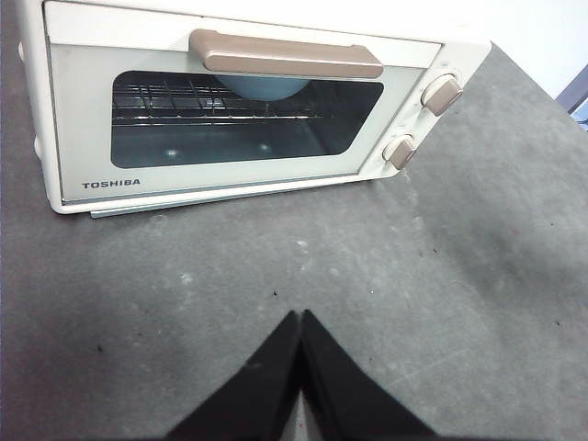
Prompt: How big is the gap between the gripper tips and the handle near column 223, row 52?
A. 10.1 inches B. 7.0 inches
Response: B.

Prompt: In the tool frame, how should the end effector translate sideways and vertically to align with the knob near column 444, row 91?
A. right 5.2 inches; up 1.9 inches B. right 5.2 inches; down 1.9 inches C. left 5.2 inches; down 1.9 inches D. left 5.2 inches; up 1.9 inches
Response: A.

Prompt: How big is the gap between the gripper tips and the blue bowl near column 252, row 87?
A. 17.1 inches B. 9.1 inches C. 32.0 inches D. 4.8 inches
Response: B.

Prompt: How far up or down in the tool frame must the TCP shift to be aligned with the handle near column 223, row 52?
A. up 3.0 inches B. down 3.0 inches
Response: A.

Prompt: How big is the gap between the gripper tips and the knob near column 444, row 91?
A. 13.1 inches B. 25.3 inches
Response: A.

